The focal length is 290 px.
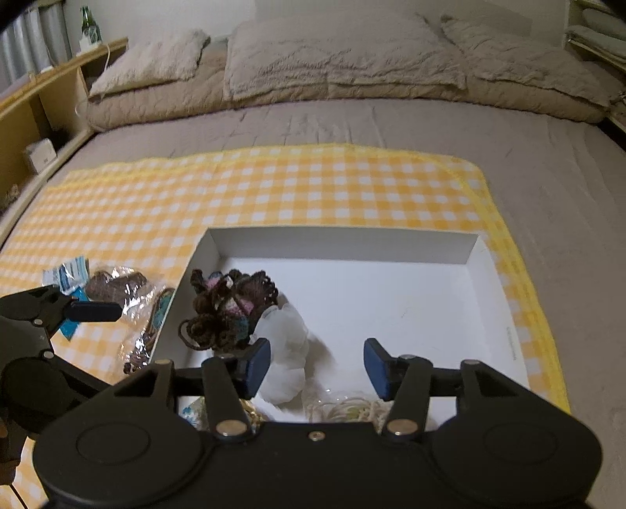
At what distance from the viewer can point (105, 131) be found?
0.685m

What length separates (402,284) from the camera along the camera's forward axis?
1.021 ft

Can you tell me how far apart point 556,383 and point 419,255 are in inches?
8.68

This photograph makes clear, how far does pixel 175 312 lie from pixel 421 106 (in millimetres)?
744

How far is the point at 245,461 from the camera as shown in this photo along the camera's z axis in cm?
4.6

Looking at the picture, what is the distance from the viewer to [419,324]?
0.280 meters

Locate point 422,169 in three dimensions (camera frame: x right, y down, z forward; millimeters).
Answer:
(172, -175, 451)

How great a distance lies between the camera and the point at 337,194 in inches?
16.44

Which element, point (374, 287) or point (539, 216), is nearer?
point (374, 287)

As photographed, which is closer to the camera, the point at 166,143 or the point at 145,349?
the point at 145,349

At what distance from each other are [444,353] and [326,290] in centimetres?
13.9

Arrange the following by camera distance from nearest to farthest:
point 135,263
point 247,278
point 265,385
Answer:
point 265,385 → point 247,278 → point 135,263

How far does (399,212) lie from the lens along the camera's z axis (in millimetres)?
391

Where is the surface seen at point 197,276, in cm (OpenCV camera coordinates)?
(-11.4, 0.3, 25.4)

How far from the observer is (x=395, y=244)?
0.315m

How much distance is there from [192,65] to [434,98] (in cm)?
73.5

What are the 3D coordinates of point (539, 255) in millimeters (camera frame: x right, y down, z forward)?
(310, -25, 329)

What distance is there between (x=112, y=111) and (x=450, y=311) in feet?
3.394

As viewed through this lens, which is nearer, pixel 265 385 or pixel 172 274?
pixel 265 385

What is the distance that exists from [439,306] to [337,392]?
0.141 metres

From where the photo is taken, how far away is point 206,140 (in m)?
0.577

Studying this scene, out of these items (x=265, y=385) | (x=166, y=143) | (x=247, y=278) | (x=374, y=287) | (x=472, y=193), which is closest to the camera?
(x=265, y=385)

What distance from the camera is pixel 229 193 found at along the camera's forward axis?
437 millimetres
